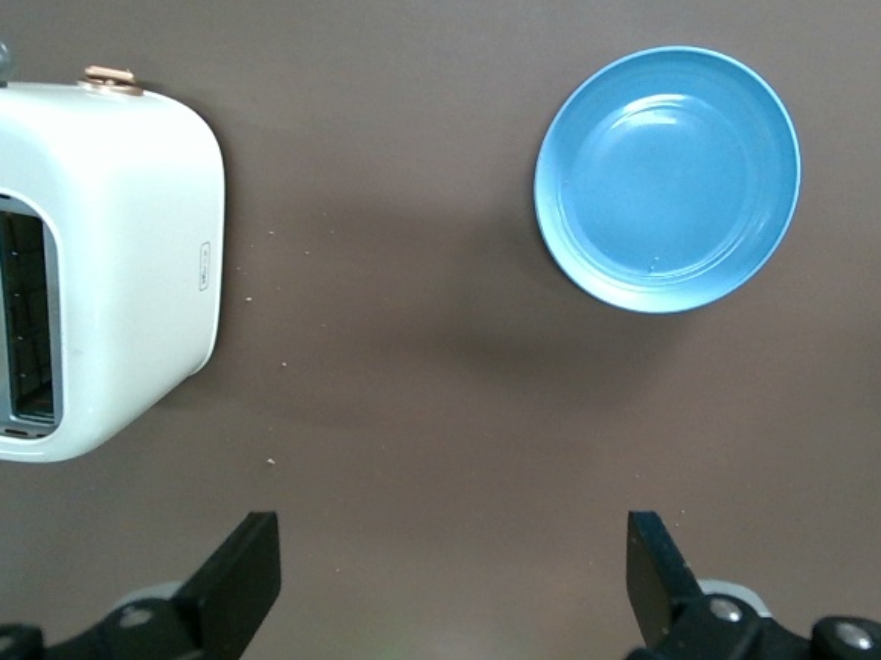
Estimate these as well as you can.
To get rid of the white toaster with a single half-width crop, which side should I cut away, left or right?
Left

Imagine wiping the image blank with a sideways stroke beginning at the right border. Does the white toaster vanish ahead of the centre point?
No

